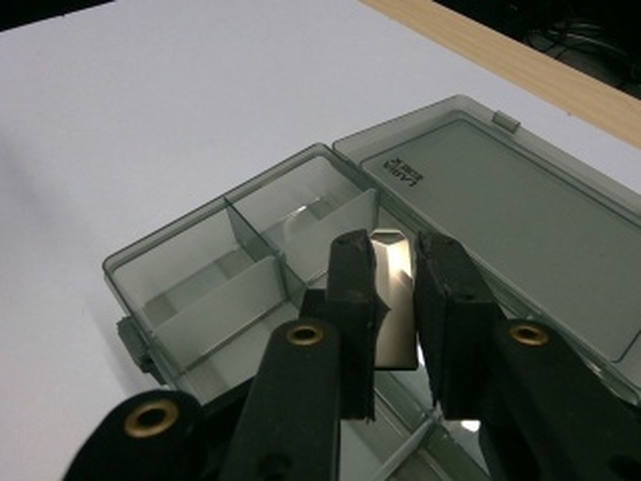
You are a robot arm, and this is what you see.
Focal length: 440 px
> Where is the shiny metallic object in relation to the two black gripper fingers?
Between the two fingers
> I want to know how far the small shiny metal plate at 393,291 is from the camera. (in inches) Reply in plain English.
The depth is 3.7 inches.
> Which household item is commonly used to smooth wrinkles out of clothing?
A clothes iron
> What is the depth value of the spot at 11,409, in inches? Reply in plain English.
The depth is 8.2 inches.
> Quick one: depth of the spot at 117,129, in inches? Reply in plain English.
Approximately 13.0 inches.
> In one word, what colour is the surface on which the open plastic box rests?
White
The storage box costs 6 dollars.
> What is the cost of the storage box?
The storage box costs 6 dollars.
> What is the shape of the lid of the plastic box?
Rectangular with rounded corners
